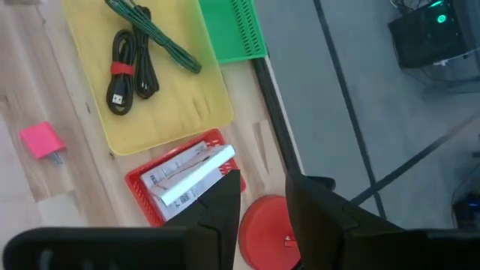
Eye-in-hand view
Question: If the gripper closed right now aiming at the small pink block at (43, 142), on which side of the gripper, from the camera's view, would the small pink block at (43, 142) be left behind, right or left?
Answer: left

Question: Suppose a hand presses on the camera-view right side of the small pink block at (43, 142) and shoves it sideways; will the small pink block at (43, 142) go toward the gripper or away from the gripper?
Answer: away from the gripper

